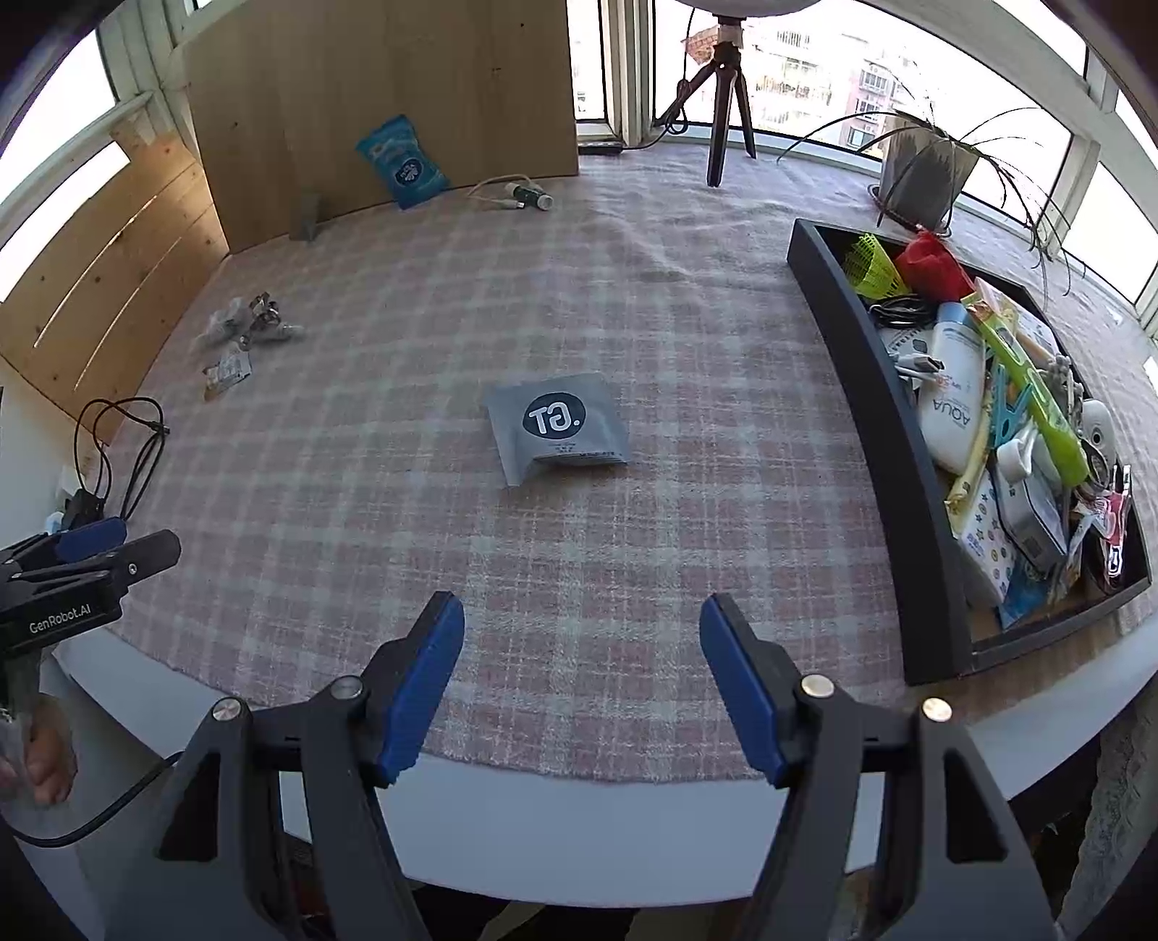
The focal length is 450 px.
To tow the blue tissue pack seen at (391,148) further from the centre of the photo, which side of it should the rope be tied to, right or left? Answer: Left.
If a torch held at the camera lights two identical objects, which ends up lit more weakly, the grey packet seen at (564,420) or the blue tissue pack? Answer: The blue tissue pack.
